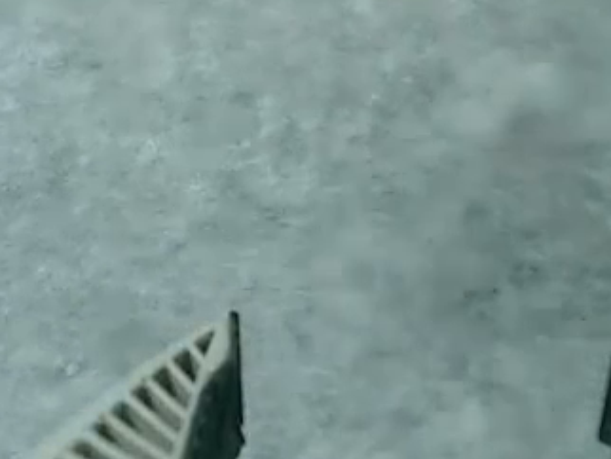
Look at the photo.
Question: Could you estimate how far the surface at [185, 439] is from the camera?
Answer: Looks like 10.3cm.

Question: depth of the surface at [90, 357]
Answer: The depth is 22.5cm.

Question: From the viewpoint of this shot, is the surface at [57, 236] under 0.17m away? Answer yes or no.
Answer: No

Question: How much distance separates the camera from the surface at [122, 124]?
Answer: The surface at [122, 124] sits about 22.8cm away.

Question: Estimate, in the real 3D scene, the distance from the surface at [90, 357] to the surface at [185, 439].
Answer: About 12.9cm.

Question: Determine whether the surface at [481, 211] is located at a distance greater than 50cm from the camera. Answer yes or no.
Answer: No

